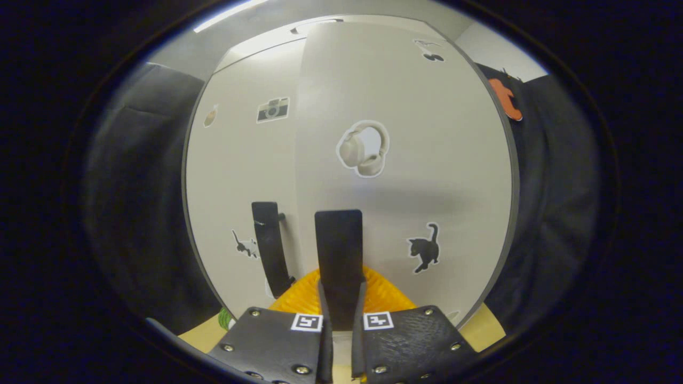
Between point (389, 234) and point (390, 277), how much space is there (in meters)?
0.059

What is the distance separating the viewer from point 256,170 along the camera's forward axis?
0.186 meters

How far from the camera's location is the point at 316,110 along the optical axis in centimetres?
16.5

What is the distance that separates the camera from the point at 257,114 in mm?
181

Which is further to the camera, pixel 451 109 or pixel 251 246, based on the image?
pixel 251 246

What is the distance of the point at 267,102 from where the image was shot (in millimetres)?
178

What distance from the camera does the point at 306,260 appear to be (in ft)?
0.602

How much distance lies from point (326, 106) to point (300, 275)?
0.226m

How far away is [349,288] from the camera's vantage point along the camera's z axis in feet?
0.356

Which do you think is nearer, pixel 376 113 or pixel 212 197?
pixel 376 113

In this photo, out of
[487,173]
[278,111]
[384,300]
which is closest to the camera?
[384,300]

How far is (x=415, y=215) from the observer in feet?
0.516

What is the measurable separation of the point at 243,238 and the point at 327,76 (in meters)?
0.260

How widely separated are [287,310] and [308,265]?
11.5 centimetres

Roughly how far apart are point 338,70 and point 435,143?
0.500 feet

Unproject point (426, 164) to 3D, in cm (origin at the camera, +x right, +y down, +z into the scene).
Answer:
(8.1, -3.5, 15.1)

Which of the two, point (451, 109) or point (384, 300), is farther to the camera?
point (451, 109)

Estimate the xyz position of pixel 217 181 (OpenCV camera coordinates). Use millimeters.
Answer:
(-181, -24, 198)

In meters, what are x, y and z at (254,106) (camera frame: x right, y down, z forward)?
(-0.122, -0.140, 0.181)

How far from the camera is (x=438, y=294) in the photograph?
6.23 inches

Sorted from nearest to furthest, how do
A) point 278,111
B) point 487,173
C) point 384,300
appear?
point 384,300 → point 487,173 → point 278,111

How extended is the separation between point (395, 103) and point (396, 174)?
8.7 centimetres

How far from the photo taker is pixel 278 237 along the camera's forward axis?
0.149 metres
